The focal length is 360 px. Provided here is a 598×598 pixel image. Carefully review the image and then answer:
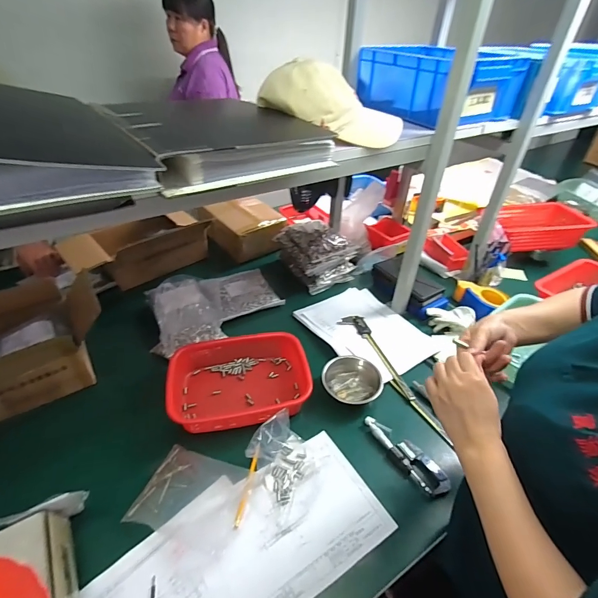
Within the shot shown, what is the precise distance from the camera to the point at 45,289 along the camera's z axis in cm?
81.6

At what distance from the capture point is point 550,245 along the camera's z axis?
117.2cm

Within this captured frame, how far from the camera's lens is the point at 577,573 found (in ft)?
1.053

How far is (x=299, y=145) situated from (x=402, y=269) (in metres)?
0.483

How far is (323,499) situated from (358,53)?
936 mm

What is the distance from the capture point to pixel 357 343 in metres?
0.891

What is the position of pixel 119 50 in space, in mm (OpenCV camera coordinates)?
(-771, -1065, 1539)

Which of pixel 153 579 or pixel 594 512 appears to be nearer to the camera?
pixel 594 512

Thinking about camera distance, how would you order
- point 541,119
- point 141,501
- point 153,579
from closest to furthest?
point 153,579 < point 141,501 < point 541,119

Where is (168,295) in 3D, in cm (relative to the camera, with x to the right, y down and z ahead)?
(-33.9, -1.0, 93.4)

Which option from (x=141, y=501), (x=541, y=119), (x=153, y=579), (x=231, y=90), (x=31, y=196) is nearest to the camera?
(x=31, y=196)

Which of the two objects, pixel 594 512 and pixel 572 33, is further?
pixel 572 33

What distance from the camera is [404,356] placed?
0.862 m

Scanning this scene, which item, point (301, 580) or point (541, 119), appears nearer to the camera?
point (301, 580)

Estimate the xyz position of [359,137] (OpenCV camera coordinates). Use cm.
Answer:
(10.6, -28.4, 63.0)

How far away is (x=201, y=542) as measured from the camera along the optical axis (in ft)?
1.850

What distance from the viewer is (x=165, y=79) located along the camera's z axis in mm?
1661

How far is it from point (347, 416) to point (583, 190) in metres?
1.474

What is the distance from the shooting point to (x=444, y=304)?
99.4 centimetres

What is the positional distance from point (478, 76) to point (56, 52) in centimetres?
160.9

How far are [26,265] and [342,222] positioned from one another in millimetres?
902

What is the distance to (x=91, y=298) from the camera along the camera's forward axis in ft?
2.495

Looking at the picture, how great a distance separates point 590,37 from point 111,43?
97.97 inches
